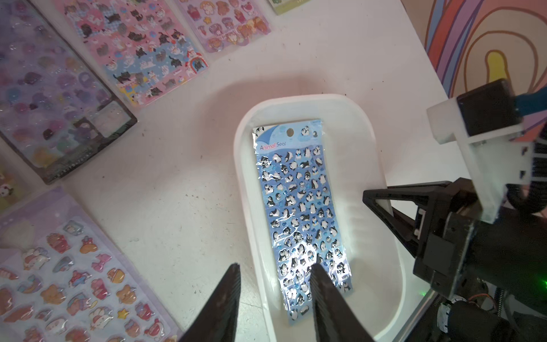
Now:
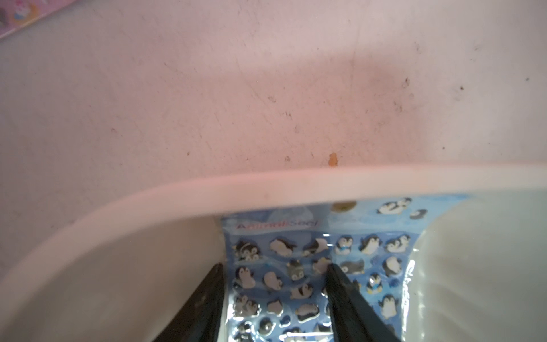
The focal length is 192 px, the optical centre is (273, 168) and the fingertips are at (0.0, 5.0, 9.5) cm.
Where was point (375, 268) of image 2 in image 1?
[313, 164]
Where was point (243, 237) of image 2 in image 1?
[263, 155]
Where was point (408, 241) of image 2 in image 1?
[319, 148]
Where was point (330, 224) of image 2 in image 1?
[290, 143]
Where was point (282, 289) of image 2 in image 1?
[281, 178]
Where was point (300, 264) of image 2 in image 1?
[285, 166]
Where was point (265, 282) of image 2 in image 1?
[274, 176]
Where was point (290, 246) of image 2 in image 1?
[280, 156]
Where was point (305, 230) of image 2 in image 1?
[283, 148]
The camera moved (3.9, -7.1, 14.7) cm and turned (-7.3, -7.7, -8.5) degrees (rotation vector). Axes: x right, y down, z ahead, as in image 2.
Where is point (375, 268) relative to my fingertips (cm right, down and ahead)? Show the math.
Match in image 1: (313, 164)
Lens distortion: small
Without the rotation = (313, 164) rotated by (7.3, 7.7, 8.5) degrees = (343, 147)
Parallax in y = 147 − 268 = -121 px
Pixels from centre = 147 − 168 = -21 px
Depth = (focal length × move down − pixels from centre × move ahead) ÷ parallax = (192 × (-7.1) − (-21) × 14.7) ÷ (-121) = (-1363.2 − (-308.7)) ÷ (-121) = -1054.5 ÷ (-121) = 8.7 cm
Right of the camera ≈ 4.6 cm
Down from the camera ≈ 4.3 cm
From the fingertips = (right, down, depth) − fingertips = (4.6, 4.3, 8.7) − (0.0, 5.0, 9.5) = (4.6, -0.7, -0.8) cm
Between the fingers? maybe
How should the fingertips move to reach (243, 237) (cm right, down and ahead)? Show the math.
Match in image 1: (263, 155)
Lens distortion: small
Without the rotation = (263, 155) rotated by (7.3, 7.7, 8.5) degrees = (293, 131)
Parallax in y = 131 − 237 = -106 px
Pixels from centre = 131 − 168 = -37 px
Depth = (focal length × move down − pixels from centre × move ahead) ÷ parallax = (192 × (-7.1) − (-37) × 14.7) ÷ (-106) = (-1363.2 − (-543.9)) ÷ (-106) = -819.3 ÷ (-106) = 7.7 cm
Right of the camera ≈ -1.2 cm
Down from the camera ≈ 2.6 cm
From the fingertips = (right, down, depth) − fingertips = (-1.2, 2.6, 7.7) − (0.0, 5.0, 9.5) = (-1.2, -2.4, -1.8) cm
Between the fingers? no
